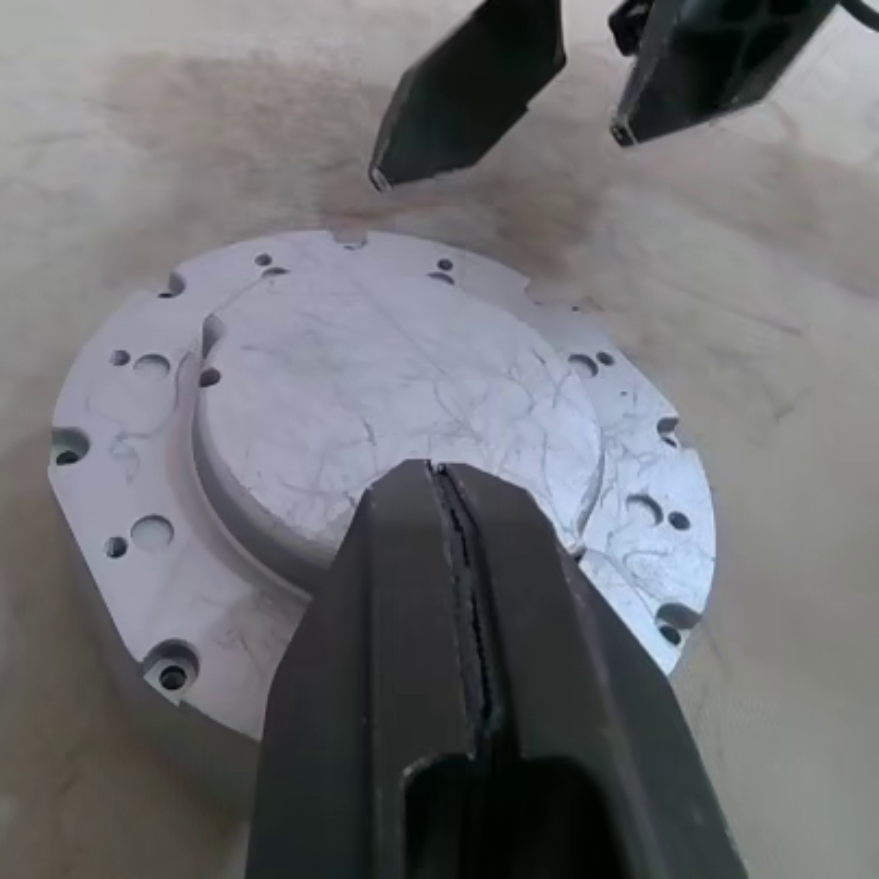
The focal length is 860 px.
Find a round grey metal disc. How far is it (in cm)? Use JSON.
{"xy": [238, 403], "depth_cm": 11.2}
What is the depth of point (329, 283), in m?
0.132
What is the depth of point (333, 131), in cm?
22.9
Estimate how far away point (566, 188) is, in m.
0.231
